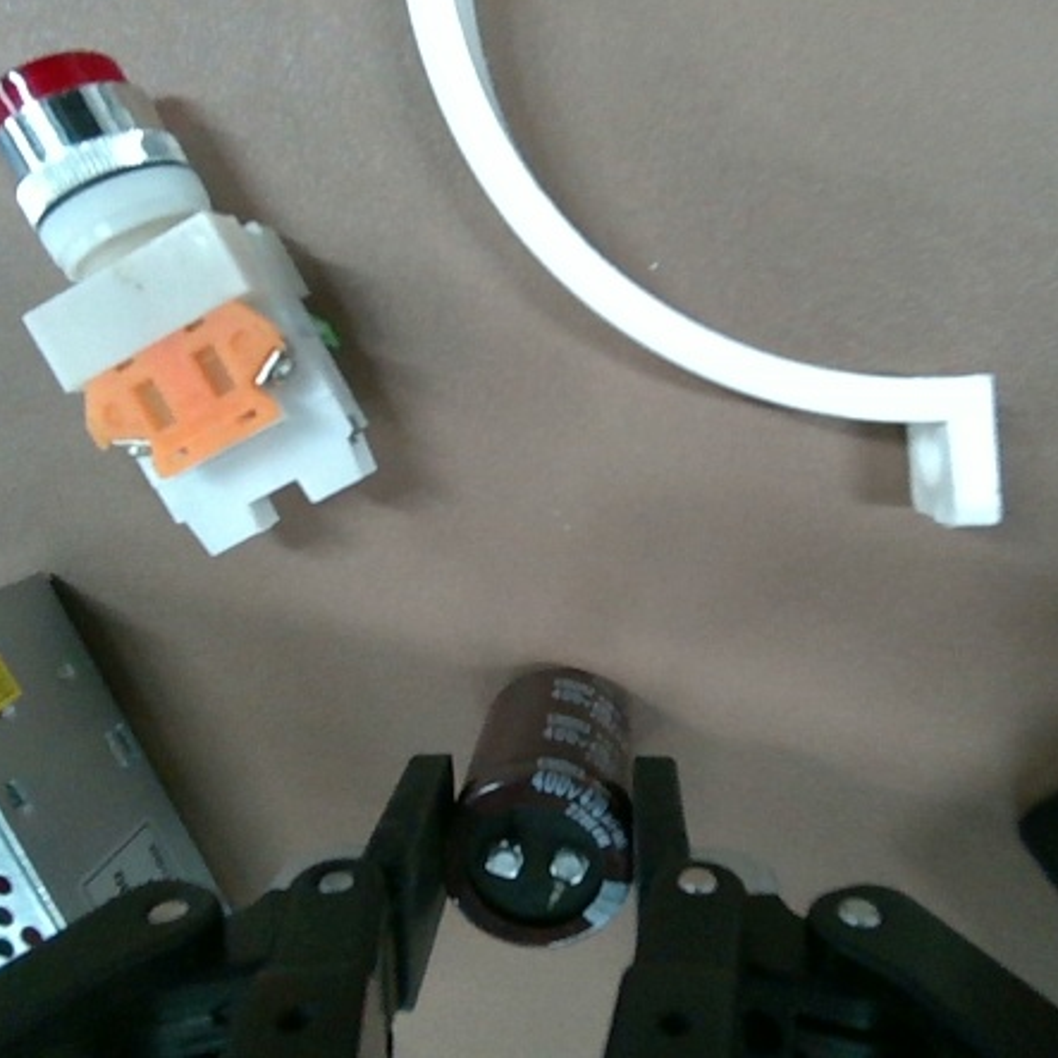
The capacitor at (550, 801) measures 0.03 m across.
Looking through the camera, the capacitor at (550, 801) is about 0.14 m away.
